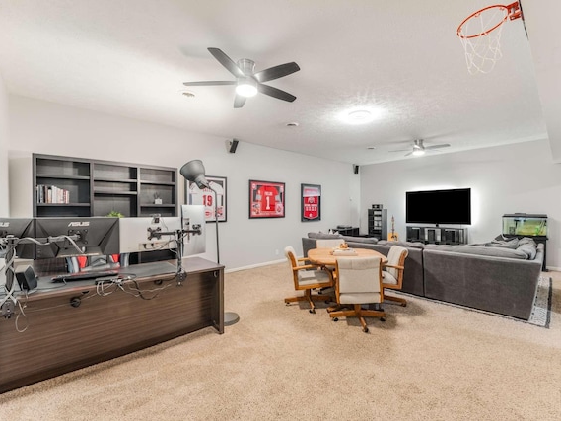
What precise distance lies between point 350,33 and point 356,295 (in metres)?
2.47

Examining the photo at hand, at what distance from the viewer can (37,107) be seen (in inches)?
145

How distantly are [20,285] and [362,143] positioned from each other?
550 cm

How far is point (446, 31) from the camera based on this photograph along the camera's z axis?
204 cm

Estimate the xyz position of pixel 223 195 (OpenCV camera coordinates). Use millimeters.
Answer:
(-1096, -289, 5331)

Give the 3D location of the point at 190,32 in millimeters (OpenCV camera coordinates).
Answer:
(-708, -1424, 2194)

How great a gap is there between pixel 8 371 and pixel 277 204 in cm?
481

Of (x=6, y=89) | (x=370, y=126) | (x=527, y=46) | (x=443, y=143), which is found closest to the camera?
(x=527, y=46)

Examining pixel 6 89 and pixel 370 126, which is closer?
pixel 6 89

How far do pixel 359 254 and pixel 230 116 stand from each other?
2.78 m

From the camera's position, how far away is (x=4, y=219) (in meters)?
1.88

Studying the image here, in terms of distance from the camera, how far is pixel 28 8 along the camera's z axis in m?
1.99

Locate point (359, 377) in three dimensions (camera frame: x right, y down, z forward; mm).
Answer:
(608, 1271, 2032)

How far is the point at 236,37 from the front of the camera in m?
2.25

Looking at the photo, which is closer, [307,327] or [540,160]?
[307,327]

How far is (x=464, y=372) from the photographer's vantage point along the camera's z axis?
2053 mm

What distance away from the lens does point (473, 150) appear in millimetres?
6019

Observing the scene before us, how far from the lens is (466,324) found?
285cm

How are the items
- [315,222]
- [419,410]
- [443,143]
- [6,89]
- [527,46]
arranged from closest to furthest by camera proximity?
1. [419,410]
2. [527,46]
3. [6,89]
4. [443,143]
5. [315,222]

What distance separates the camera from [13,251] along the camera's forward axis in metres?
1.85

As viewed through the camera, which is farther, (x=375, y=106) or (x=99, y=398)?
(x=375, y=106)

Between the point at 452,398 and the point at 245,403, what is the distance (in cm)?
140

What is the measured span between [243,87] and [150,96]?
155 centimetres
